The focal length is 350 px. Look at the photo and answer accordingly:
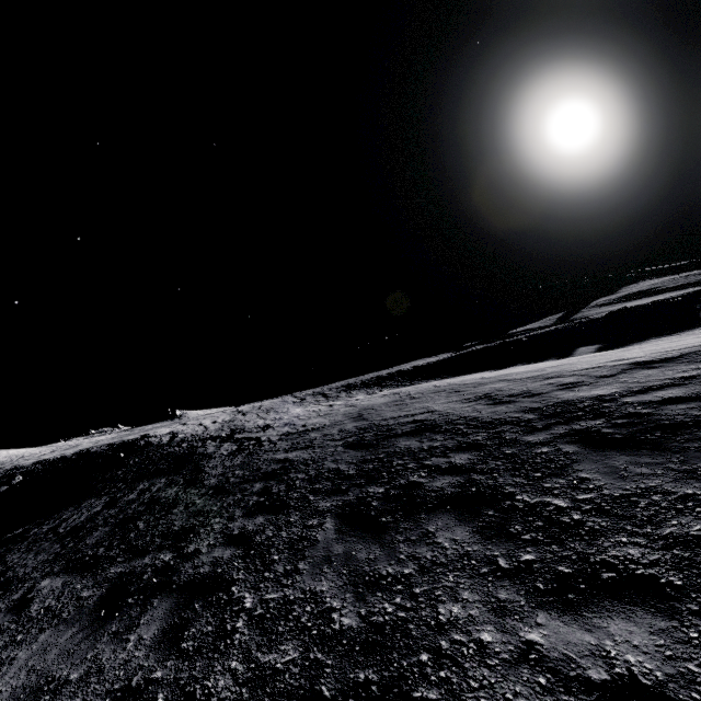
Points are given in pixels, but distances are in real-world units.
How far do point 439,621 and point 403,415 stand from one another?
8699 millimetres

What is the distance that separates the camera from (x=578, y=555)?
11.4ft

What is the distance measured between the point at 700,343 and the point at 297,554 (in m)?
12.9

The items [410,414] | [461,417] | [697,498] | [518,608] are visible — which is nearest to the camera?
[518,608]

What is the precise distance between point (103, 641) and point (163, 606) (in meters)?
0.73

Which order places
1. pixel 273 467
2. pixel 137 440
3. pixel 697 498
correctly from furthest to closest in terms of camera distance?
pixel 137 440, pixel 273 467, pixel 697 498

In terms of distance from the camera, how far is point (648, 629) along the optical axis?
2.59 m

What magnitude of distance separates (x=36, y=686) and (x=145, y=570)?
211 cm

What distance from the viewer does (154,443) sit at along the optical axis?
20.5 metres

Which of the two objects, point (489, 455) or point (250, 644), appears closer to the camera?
point (250, 644)

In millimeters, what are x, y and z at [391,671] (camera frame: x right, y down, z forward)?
(341, 2673, 2914)

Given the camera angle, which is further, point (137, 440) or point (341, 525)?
point (137, 440)

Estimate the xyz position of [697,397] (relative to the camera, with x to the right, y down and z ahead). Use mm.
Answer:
(6023, 809, 6090)

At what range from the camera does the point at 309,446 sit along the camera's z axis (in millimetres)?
11438

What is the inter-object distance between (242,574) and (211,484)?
5.87 meters

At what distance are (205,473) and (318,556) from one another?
839 cm

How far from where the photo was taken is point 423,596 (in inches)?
143

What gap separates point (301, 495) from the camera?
7379 mm

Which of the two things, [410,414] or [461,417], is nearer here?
[461,417]

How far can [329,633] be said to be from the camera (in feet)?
11.6

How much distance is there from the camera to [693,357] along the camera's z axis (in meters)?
8.70

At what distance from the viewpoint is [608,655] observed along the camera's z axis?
2.50 metres

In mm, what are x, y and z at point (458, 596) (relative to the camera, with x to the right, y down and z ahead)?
(1070, 2438, 3475)
